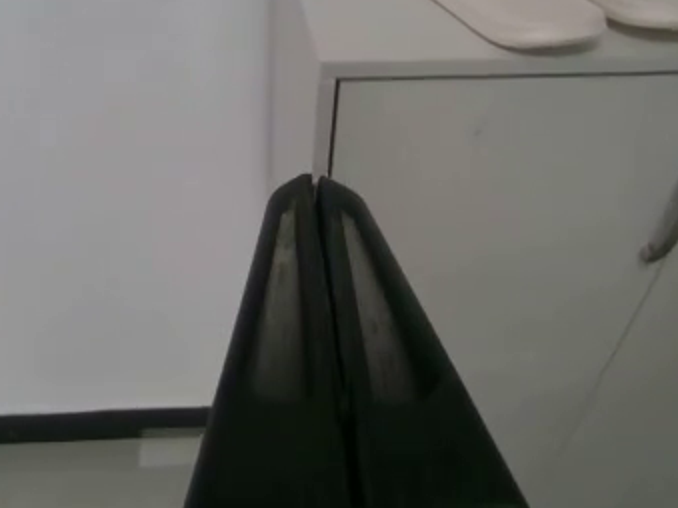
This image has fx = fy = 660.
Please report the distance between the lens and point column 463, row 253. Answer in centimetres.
~37 cm
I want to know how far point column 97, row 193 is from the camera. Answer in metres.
~0.57 m
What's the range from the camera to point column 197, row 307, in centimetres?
~68 cm
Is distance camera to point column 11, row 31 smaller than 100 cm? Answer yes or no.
yes
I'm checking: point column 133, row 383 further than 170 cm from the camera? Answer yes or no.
no
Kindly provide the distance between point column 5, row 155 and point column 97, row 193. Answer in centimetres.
~8 cm
